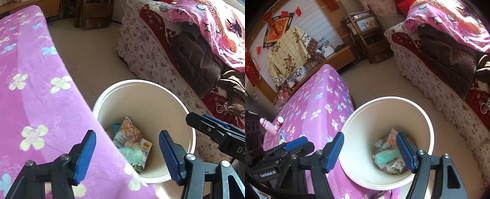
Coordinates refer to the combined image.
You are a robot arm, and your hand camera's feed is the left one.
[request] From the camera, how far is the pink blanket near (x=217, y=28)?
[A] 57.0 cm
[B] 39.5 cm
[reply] B
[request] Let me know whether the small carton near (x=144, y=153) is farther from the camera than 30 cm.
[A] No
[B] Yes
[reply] B
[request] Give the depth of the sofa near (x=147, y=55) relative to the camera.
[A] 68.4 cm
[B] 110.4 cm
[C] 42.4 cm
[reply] A
